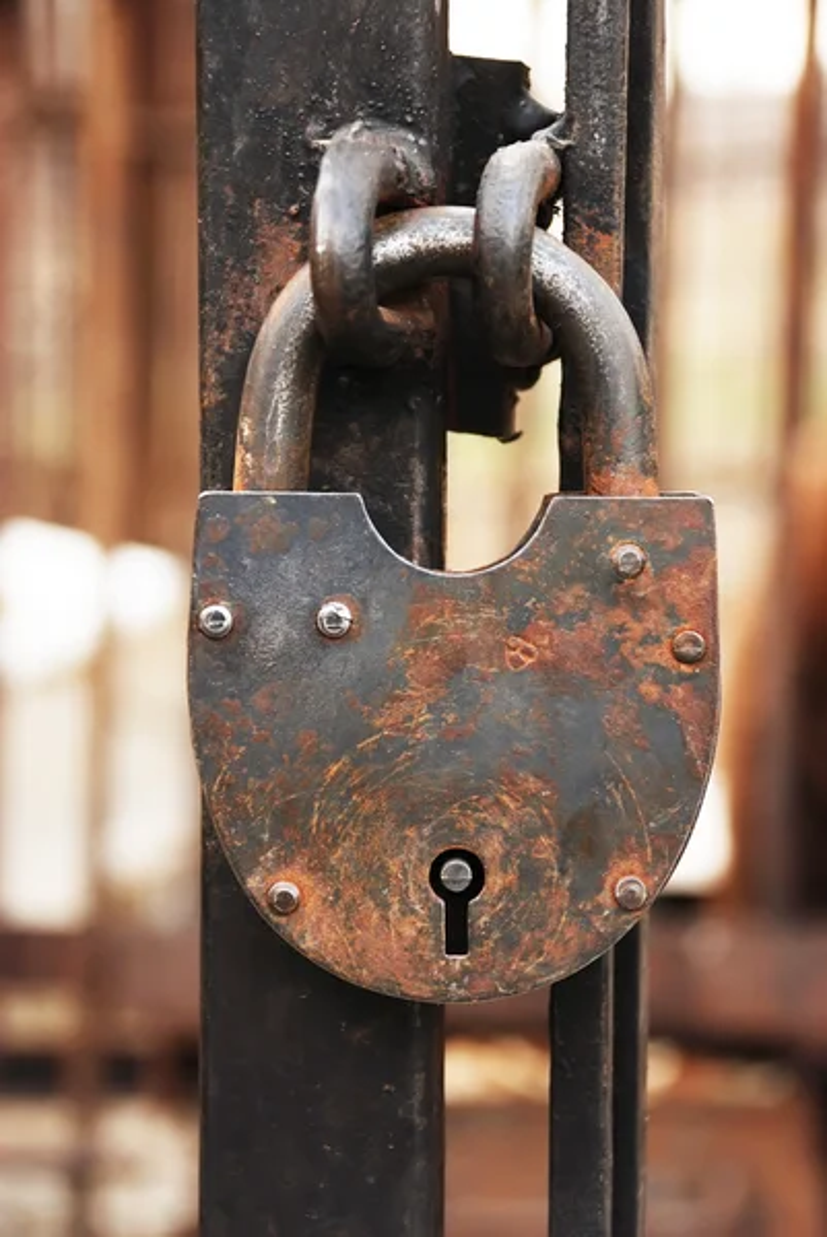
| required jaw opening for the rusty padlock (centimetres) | 8.8 |
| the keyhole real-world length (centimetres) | 1.8 |
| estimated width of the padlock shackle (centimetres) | 6.7 |
